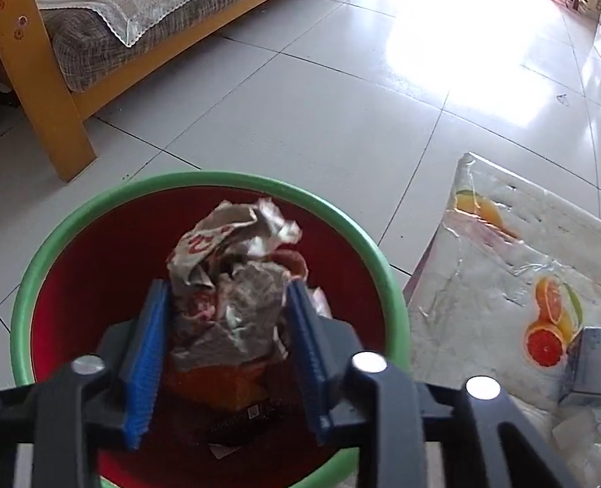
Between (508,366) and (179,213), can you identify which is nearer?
(508,366)

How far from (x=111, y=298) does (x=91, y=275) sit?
36 millimetres

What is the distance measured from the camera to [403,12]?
1.50 m

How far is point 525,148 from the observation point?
3.365ft

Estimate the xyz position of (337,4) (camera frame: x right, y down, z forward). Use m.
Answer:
(0.206, -1.055, 1.506)

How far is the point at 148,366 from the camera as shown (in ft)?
0.26

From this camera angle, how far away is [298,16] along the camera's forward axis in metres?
1.42

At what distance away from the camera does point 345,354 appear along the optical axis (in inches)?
3.43

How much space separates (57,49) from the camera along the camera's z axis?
0.63 m

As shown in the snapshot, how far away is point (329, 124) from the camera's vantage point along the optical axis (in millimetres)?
1021

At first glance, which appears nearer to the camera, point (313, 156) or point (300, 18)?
point (313, 156)

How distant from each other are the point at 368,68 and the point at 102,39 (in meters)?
0.85

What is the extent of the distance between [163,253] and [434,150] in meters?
0.87

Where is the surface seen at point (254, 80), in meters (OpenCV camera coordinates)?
(-0.133, -0.503, 1.124)

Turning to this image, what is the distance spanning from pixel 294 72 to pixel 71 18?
712mm

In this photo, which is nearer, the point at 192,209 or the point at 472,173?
the point at 192,209

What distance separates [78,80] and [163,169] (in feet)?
1.00

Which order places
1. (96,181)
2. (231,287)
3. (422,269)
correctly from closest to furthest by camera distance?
(231,287)
(422,269)
(96,181)

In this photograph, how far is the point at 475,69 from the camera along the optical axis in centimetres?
125.6

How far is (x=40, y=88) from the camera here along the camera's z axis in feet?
2.15

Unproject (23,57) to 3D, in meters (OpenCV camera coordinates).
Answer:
(-0.556, -0.371, 0.576)

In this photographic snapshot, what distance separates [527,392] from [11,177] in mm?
1186

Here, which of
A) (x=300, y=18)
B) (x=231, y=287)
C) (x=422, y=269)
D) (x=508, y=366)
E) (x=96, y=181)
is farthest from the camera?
(x=300, y=18)
